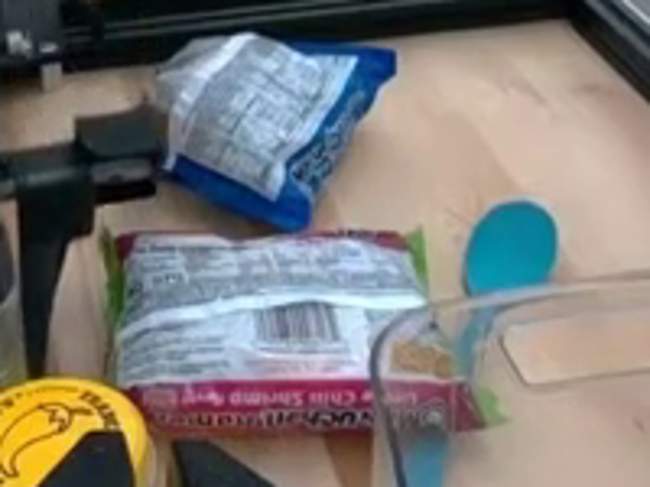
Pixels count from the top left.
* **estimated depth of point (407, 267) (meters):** 0.44
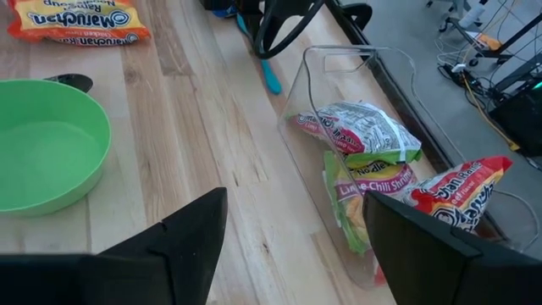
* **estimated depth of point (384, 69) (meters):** 0.48
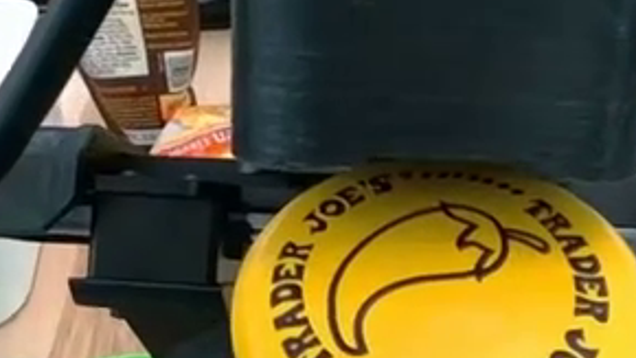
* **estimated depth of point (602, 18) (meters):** 0.07
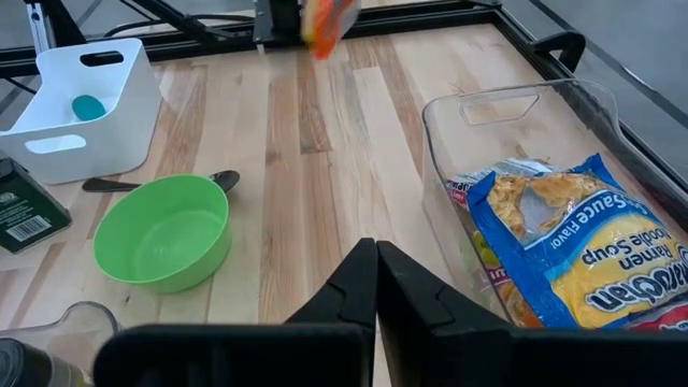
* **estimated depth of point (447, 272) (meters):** 0.32
